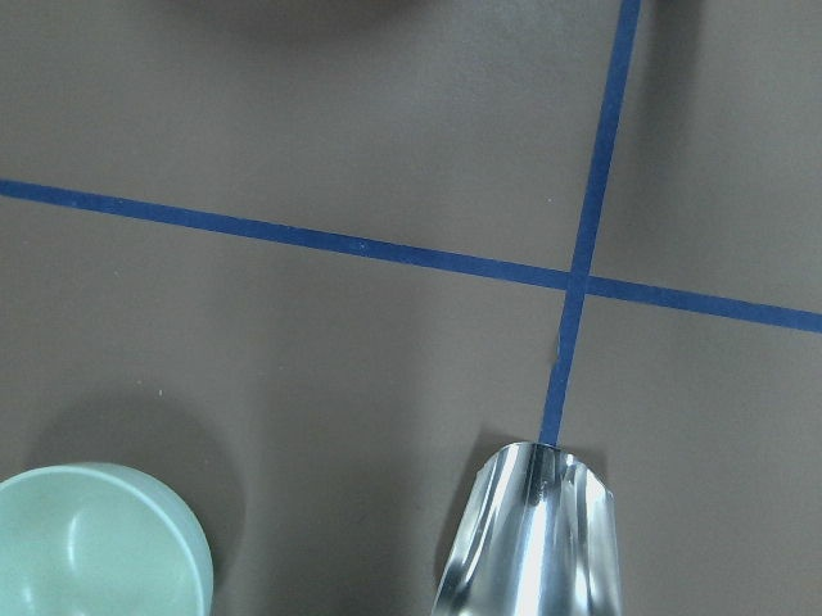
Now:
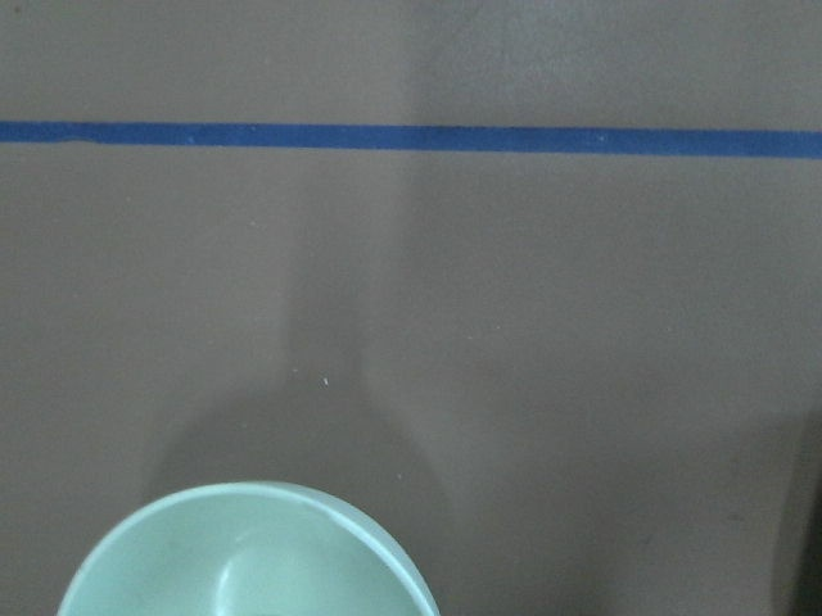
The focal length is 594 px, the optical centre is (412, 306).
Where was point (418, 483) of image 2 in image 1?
[217, 467]
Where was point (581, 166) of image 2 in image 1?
[347, 262]
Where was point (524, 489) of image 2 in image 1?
[287, 478]
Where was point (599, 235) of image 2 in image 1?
[353, 312]
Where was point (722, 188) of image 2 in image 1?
[436, 290]
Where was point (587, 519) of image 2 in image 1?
[326, 501]
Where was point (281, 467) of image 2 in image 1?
[125, 448]
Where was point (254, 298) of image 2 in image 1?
[113, 327]
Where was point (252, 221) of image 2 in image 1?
[115, 271]
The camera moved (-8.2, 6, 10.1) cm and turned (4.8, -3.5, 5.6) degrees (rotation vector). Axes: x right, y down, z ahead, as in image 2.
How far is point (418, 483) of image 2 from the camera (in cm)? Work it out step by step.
In image 1: (217, 467)
Lens distortion: small
Corrected for the turn = (217, 467) rotated by (-4.8, 3.5, -5.6) degrees = (271, 535)
Disparity in x = 271 - 418 = -147 px
Pixels from centre = 271 - 412 = -141 px
Depth = (focal length * move right - pixels from centre * move ahead) / disparity = (594 * (-8.2) - (-141) * 10.1) / (-147) = (-4870.8 - (-1424.1)) / (-147) = -3446.7 / (-147) = 23.4 cm
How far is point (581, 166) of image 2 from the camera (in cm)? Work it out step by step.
In image 1: (347, 262)
Lens distortion: small
Corrected for the turn = (347, 262) rotated by (-4.8, 3.5, -5.6) degrees = (382, 317)
Disparity in x = 382 - 581 = -199 px
Pixels from centre = 382 - 412 = -30 px
Depth = (focal length * move right - pixels from centre * move ahead) / disparity = (594 * (-8.2) - (-30) * 10.1) / (-199) = (-4870.8 - (-303)) / (-199) = -4567.8 / (-199) = 23.0 cm
